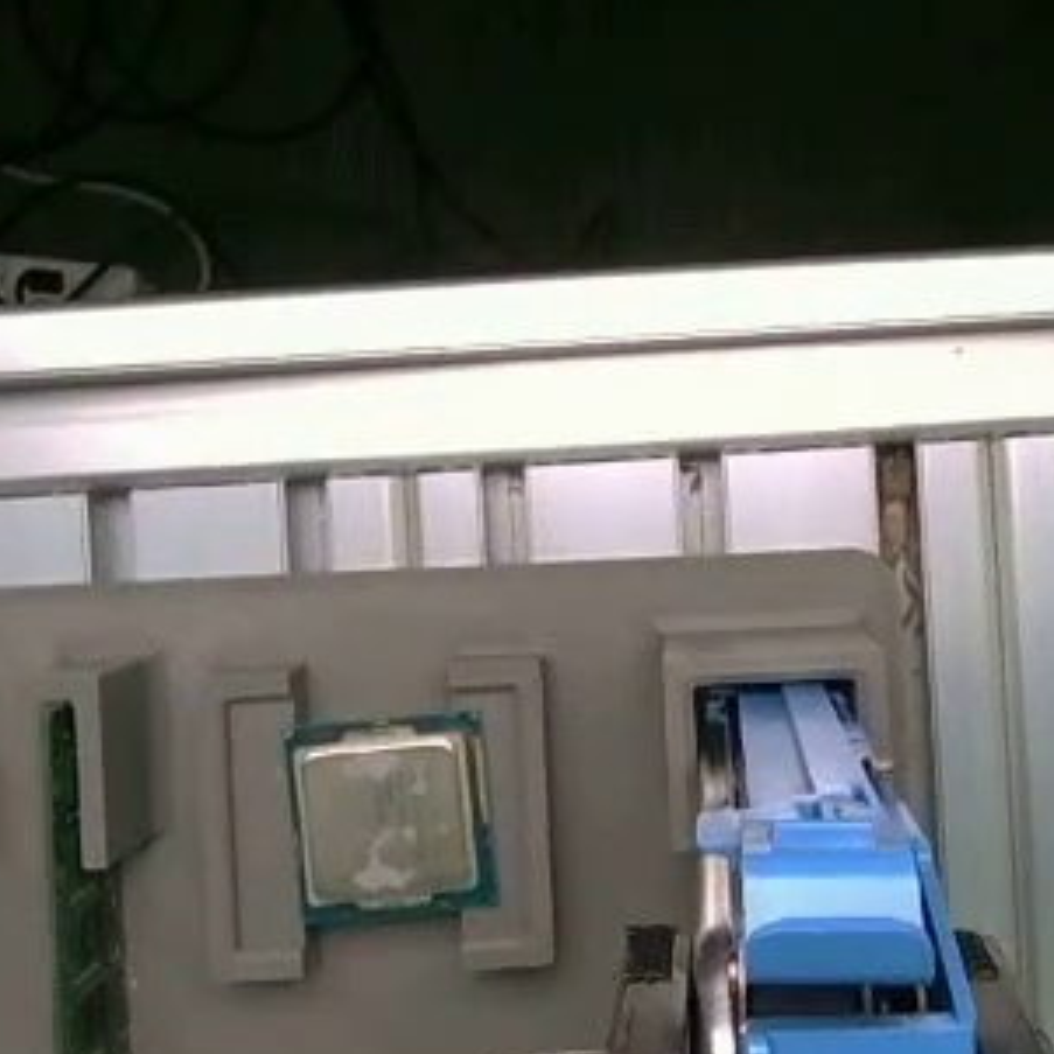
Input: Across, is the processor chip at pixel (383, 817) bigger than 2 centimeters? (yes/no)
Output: yes
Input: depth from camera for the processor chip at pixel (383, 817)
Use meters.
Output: 0.261
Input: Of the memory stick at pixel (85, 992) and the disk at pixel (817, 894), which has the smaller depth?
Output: disk
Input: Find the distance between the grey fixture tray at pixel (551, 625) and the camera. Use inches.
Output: 10.8
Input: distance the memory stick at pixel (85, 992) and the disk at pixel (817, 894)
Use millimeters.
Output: 185
